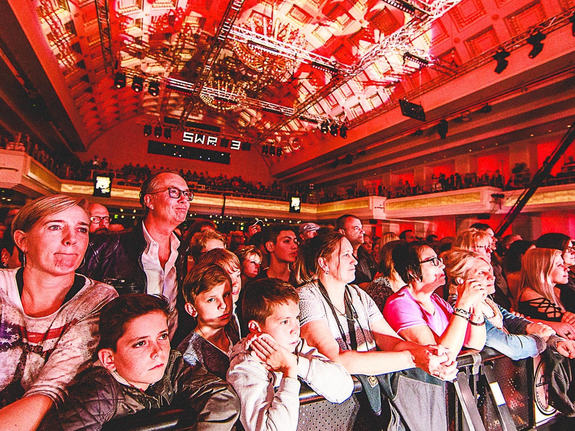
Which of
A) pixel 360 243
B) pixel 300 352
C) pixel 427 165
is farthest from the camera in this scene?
pixel 427 165

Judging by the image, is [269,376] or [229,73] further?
[229,73]

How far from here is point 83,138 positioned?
50.9 feet

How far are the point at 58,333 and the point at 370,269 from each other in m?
3.61

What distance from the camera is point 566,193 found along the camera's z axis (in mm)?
9634

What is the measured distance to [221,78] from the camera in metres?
14.8

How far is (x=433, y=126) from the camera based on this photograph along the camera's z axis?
1242cm

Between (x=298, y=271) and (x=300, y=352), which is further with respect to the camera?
(x=298, y=271)

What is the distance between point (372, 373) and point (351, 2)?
11.9m

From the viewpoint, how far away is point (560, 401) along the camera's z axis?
6.63 ft

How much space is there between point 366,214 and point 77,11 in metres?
12.4

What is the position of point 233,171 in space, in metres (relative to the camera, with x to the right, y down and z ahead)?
(-3.71, -3.00, 22.42)

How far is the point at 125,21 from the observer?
1077cm

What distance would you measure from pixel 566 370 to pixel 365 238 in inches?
184

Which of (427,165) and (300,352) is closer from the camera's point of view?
(300,352)

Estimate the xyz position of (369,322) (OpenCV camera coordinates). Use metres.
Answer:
(0.47, 0.61, 1.82)

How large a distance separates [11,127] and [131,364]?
14537 mm

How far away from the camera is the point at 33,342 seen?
3.54ft

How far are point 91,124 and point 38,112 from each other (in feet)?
18.2

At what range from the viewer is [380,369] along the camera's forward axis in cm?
144

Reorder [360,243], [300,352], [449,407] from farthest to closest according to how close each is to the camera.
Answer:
[360,243]
[449,407]
[300,352]

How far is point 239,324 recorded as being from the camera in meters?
1.92

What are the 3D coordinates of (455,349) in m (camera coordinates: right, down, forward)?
(0.87, 0.69, 1.64)
